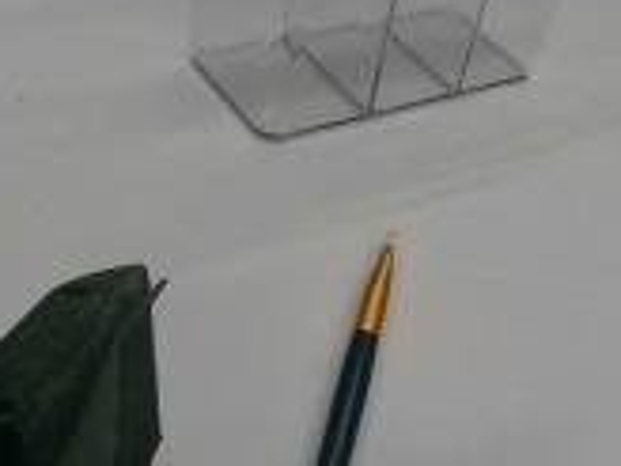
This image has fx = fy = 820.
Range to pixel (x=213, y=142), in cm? 27.3
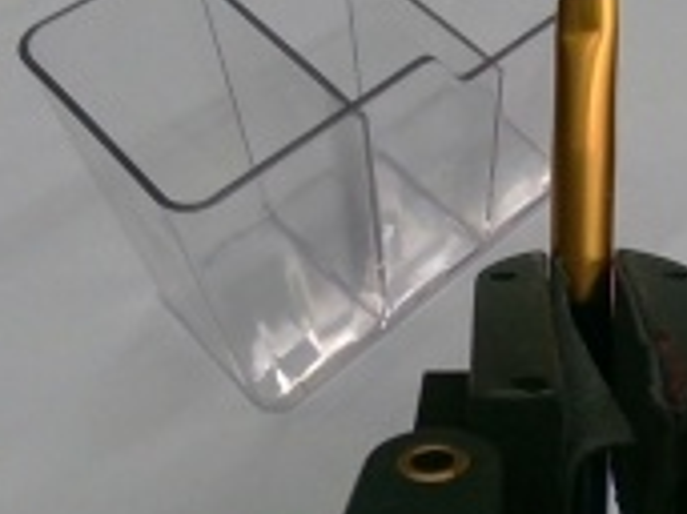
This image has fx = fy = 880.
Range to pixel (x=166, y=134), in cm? 22.9
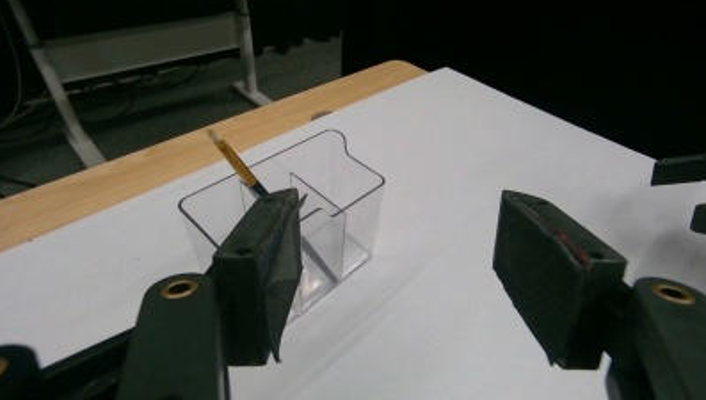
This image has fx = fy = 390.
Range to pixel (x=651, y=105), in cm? 70.6
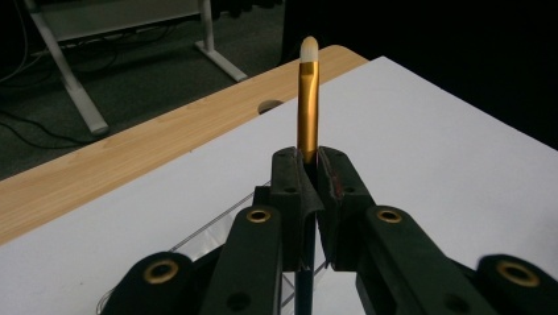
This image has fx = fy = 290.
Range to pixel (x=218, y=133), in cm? 38.5
